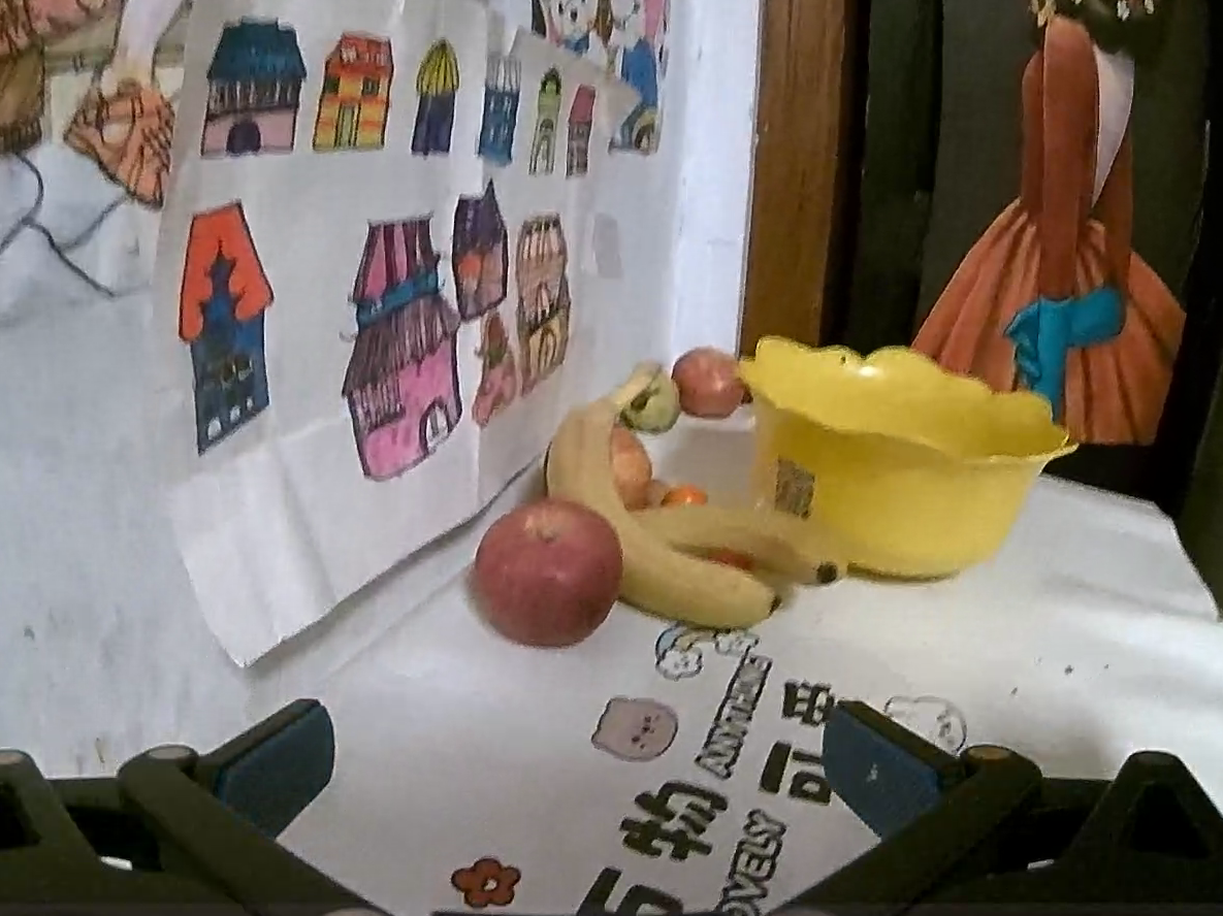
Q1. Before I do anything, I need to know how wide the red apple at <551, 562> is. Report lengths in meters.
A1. Approx. 0.066 meters

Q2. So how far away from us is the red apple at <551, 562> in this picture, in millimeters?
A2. Approx. 335 millimeters

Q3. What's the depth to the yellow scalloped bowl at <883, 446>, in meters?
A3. Approx. 0.357 meters

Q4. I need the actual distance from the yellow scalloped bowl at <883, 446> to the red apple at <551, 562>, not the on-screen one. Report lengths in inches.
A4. Approx. 6.8 inches

